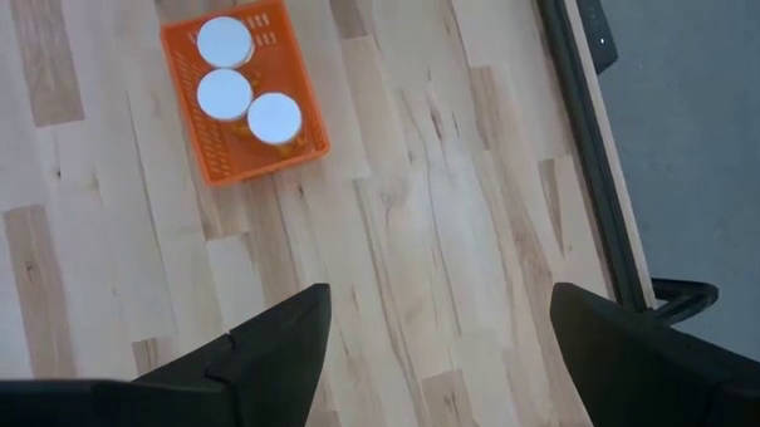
fingers to the small pill bottle at [224, 42] how far
34.2 centimeters

Estimate how far from the lens the orange basket at [235, 157] is.
40.4 centimeters

Quick check: fingertips to the white cap at [274, 113], along the approach axis, how far?
26.5 centimeters

Operator check: the white cap at [274, 113] left or right of TCP?
left

Q: lateral offset of the orange basket at [235, 157] from the end effector's fingertips.
left: 17.7 centimeters

